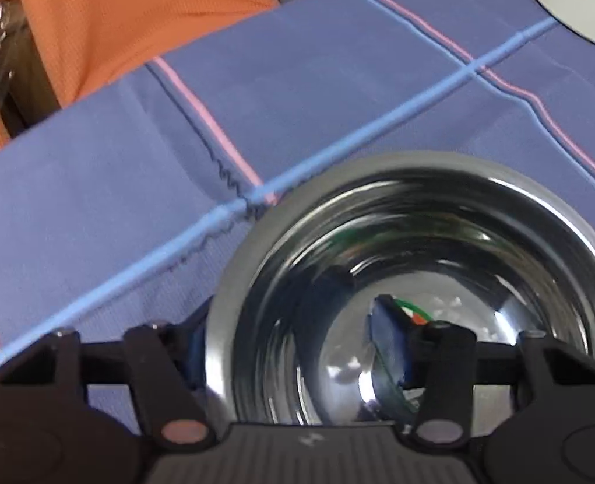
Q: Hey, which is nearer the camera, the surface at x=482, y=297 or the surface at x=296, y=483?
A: The surface at x=296, y=483.
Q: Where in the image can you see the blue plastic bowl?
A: Can't see any blue plastic bowl.
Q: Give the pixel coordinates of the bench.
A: No bench visible.
